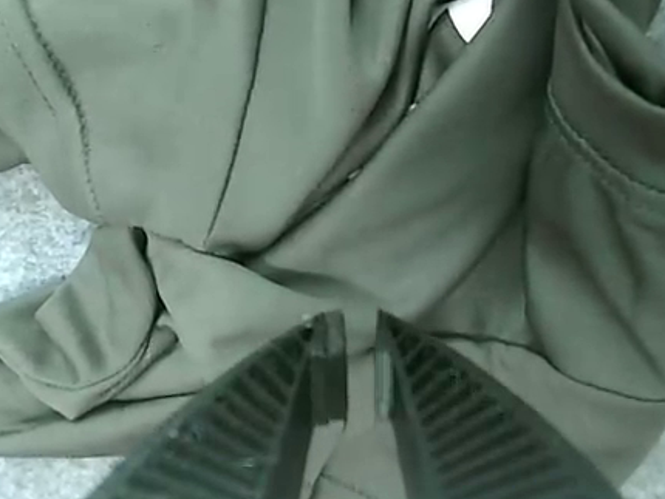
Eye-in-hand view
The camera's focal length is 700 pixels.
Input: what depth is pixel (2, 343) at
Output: 19.4 cm.
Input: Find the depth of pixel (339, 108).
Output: 14.5 cm.
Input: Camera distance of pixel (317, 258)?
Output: 16.8 cm.
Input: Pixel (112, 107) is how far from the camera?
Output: 16.6 cm.
